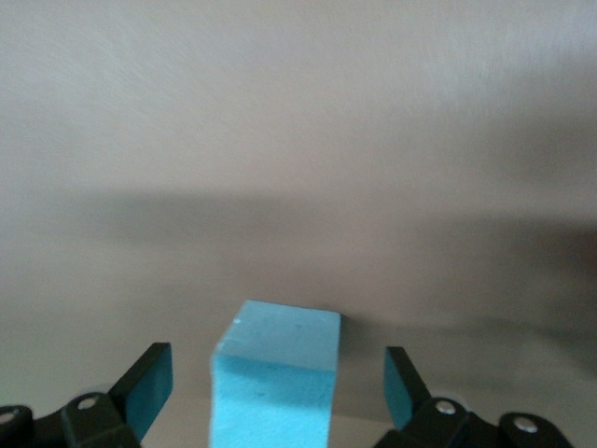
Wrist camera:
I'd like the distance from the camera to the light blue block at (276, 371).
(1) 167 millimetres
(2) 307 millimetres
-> (1)
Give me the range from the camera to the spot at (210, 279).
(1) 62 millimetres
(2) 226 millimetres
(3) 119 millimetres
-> (2)
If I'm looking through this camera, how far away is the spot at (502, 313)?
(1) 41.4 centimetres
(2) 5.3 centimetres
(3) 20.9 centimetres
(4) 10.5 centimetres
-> (3)
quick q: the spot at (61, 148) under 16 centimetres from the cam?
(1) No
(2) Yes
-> (1)
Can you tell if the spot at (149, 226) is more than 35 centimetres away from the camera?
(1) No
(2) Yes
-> (1)
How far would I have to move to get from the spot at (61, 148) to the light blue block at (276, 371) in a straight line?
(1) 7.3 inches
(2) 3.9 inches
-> (1)
